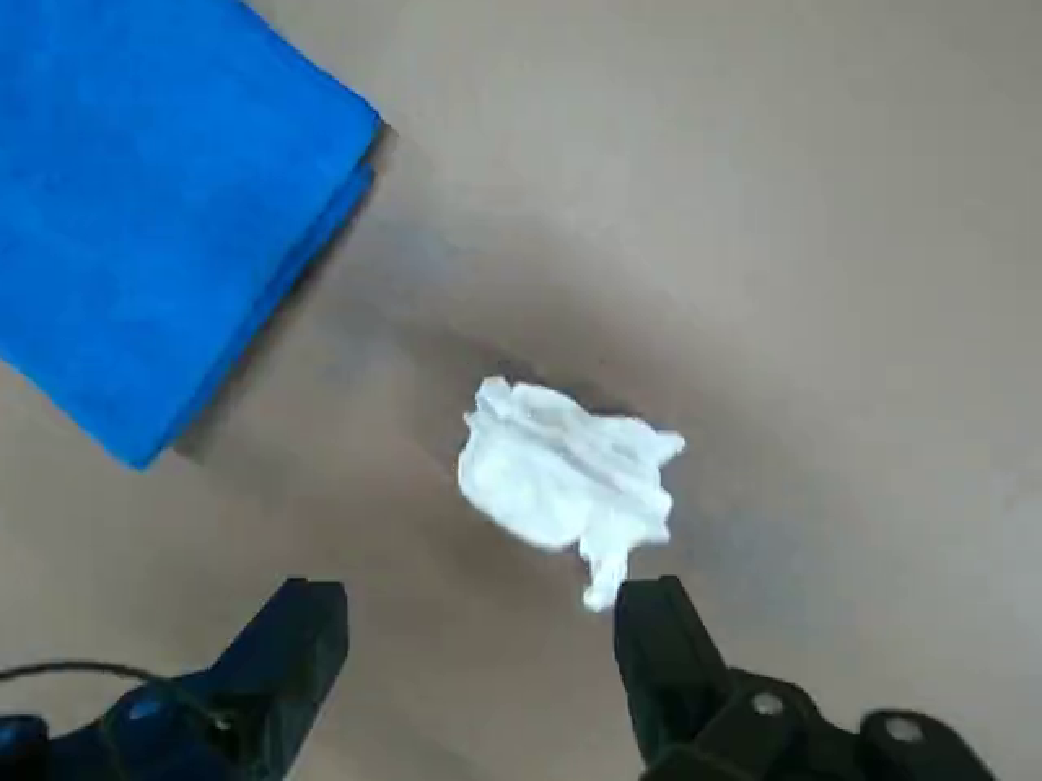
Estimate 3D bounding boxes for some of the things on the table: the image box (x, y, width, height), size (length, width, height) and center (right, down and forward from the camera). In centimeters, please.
1. crumpled white tissue: [458, 377, 227, 235], [9.6, 8.8, 2.0], [1.6, 4.7, 27.8] cm

